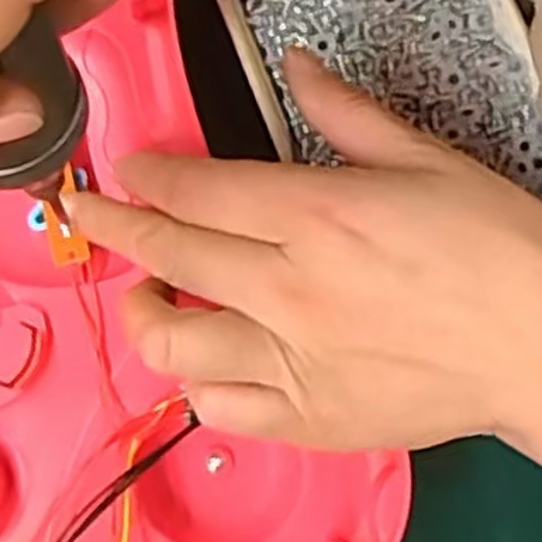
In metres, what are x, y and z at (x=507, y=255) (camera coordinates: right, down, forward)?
(0.064, -0.005, 0.261)

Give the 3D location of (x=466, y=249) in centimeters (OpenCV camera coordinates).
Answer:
(5.3, -0.6, 26.0)

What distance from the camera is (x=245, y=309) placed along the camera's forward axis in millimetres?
269

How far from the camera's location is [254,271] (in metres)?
0.27

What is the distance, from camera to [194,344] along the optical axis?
263 millimetres

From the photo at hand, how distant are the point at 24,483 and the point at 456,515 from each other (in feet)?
0.52

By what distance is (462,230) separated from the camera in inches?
10.32

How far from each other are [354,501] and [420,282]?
0.09 metres

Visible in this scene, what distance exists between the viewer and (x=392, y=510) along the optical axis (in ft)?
0.99

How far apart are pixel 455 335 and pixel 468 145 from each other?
0.391 feet

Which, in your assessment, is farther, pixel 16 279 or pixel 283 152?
pixel 283 152

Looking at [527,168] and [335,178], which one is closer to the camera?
[335,178]

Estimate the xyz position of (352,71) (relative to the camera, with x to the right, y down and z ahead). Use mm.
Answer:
(32, -78, 359)

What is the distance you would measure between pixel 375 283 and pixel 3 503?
5.75 inches

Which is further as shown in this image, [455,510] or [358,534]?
[455,510]

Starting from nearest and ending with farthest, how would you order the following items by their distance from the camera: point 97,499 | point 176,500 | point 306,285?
point 306,285 < point 97,499 < point 176,500

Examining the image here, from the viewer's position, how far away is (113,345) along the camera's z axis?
31.5 cm

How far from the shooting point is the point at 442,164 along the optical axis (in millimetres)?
277

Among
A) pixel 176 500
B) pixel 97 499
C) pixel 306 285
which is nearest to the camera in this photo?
pixel 306 285

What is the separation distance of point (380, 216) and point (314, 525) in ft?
0.36

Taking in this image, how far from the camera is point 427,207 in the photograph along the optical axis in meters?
0.26

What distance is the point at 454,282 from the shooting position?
258mm

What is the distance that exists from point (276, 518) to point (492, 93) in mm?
174
